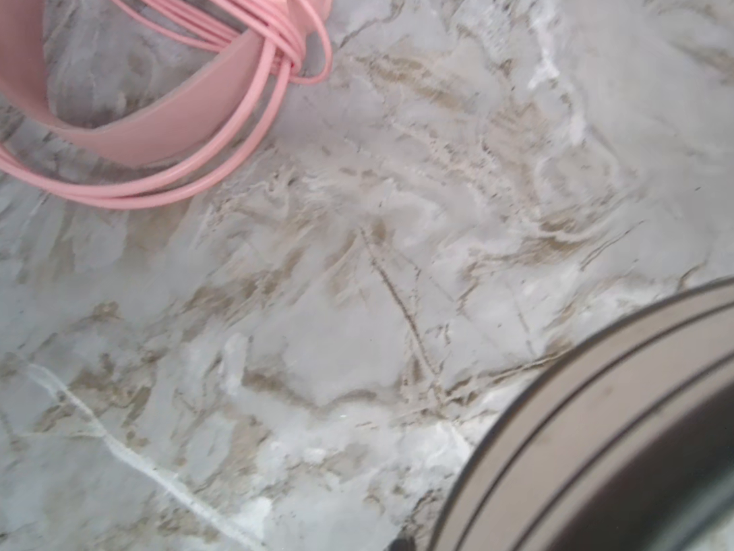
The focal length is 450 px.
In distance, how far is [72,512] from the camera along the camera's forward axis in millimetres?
234

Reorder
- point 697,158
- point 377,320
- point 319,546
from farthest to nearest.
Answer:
1. point 697,158
2. point 377,320
3. point 319,546

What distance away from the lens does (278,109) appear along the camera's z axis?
11.70 inches

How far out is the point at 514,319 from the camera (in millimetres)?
251

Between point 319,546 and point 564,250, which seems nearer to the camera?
point 319,546

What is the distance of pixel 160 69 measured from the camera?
1.013 feet

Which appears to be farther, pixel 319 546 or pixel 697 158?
pixel 697 158

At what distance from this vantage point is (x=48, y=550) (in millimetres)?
230

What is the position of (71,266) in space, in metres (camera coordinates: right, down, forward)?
(-0.154, -0.003, 0.272)

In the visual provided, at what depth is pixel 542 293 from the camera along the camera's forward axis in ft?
0.836

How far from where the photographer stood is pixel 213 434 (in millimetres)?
241

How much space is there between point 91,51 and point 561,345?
0.325m

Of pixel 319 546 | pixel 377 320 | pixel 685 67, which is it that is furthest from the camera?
pixel 685 67

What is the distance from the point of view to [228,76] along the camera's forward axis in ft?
0.823

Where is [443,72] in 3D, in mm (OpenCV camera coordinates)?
(52, -123, 303)

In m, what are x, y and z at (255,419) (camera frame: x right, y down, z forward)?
(-0.056, 0.070, 0.242)

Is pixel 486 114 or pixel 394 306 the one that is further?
pixel 486 114

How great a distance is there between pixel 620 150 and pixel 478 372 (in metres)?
0.169

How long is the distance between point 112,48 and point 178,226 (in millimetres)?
119

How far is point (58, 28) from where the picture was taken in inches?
12.57

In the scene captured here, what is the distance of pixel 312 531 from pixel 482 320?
13.5cm

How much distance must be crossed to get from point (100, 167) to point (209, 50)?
3.65 inches

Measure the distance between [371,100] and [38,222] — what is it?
195 mm
